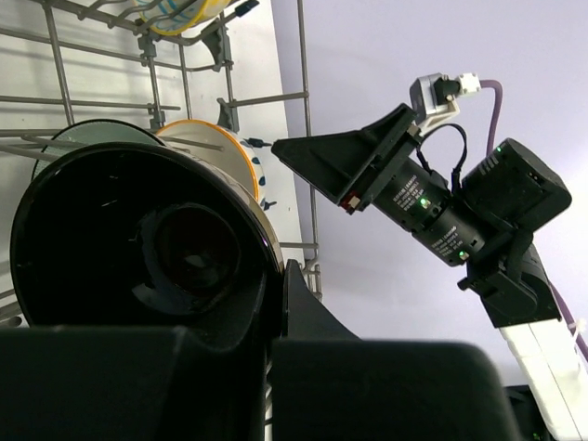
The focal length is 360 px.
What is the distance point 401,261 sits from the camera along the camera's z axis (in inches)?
28.70

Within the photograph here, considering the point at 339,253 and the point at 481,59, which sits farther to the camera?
the point at 339,253

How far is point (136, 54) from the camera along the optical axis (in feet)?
1.170

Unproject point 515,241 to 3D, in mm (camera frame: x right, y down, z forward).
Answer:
(189, 18, 307)

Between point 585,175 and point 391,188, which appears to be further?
point 585,175

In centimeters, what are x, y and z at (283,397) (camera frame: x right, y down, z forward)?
(-0.1, 1.5, 3.0)

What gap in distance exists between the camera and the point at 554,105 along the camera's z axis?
1.836 feet

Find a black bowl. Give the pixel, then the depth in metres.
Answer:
(138,248), 0.181 metres

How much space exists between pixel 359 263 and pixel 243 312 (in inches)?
27.20

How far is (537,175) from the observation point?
28.1 cm

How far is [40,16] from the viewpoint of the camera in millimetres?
272

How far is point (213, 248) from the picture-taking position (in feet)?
0.582

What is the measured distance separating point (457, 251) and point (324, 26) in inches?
19.54

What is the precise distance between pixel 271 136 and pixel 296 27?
21.1 centimetres

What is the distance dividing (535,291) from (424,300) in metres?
0.432

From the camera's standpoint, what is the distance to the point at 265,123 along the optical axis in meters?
0.608

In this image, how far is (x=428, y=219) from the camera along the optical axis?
0.321 meters

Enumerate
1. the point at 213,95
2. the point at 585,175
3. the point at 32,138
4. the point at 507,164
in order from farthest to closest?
the point at 585,175
the point at 213,95
the point at 507,164
the point at 32,138
